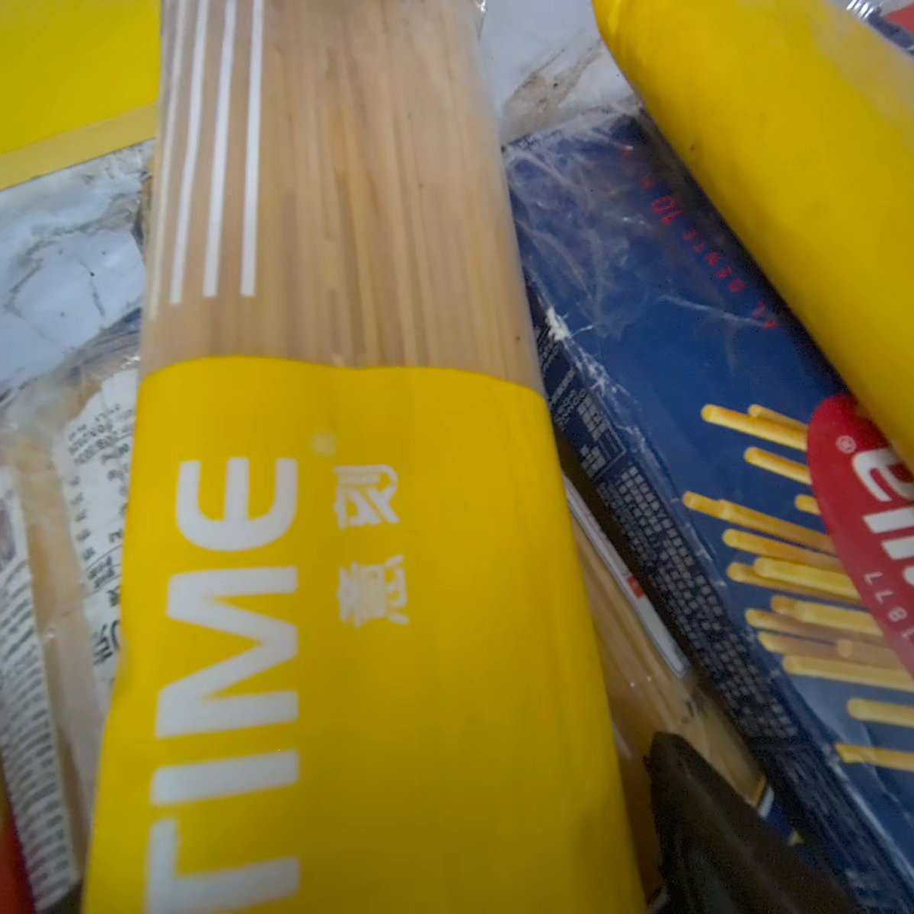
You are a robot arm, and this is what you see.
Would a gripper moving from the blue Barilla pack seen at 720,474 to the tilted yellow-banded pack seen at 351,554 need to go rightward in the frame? no
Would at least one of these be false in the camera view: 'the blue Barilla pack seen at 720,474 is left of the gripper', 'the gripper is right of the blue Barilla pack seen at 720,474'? yes
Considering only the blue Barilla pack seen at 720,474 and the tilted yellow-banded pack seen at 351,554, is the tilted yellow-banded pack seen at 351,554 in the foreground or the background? the foreground
